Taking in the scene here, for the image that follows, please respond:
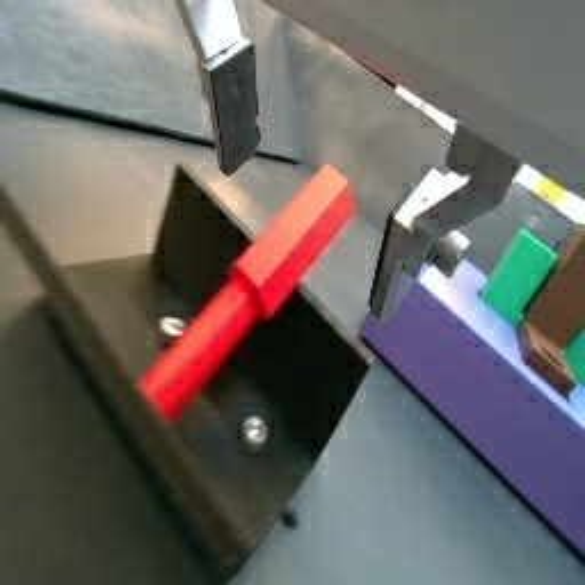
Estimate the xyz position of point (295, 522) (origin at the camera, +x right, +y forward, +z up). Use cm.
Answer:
(0.4, 13.7, -6.7)

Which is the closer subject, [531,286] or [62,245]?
[62,245]

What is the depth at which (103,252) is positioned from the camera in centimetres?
18.7

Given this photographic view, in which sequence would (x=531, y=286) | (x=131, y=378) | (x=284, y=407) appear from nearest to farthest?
(x=131, y=378) → (x=284, y=407) → (x=531, y=286)

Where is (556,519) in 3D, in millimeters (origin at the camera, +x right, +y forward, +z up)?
(171, 223, -108)

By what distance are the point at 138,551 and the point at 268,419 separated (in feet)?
0.214

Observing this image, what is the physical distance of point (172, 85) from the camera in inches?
14.37

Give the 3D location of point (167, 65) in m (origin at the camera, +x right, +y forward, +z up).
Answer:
(-0.121, 0.363, 0.175)

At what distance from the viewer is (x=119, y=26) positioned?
12.53 inches

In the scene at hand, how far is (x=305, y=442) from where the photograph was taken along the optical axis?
0.158 meters

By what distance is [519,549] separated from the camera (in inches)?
7.80

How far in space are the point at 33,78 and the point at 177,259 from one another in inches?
6.78

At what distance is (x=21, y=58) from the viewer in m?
0.246

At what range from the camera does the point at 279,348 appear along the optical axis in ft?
0.523

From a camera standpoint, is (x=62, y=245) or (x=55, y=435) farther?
(x=62, y=245)

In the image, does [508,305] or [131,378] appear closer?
[131,378]

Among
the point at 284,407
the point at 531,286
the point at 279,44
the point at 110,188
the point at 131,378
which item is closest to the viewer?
the point at 131,378

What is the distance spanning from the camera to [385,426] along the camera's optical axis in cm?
21.3

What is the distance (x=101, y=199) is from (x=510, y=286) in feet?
1.056

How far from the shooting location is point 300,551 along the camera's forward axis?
0.427 ft

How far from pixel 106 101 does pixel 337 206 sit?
0.246m

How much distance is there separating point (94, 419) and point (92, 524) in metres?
0.029

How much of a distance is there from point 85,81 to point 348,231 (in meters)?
0.317
